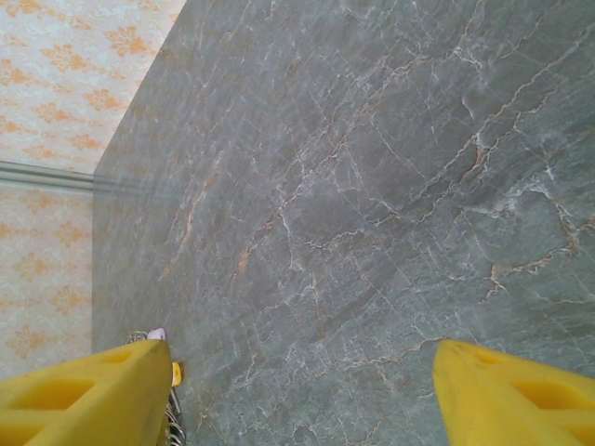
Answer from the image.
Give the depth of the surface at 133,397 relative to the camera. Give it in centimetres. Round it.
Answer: Roughly 7 centimetres.
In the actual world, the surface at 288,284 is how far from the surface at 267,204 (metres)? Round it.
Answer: Roughly 0.06 metres.
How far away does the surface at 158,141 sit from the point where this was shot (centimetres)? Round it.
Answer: Roughly 47 centimetres.
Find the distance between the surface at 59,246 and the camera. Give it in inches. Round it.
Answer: Roughly 30 inches.
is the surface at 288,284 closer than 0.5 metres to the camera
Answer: Yep.
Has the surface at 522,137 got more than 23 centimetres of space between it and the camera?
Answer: Nope.
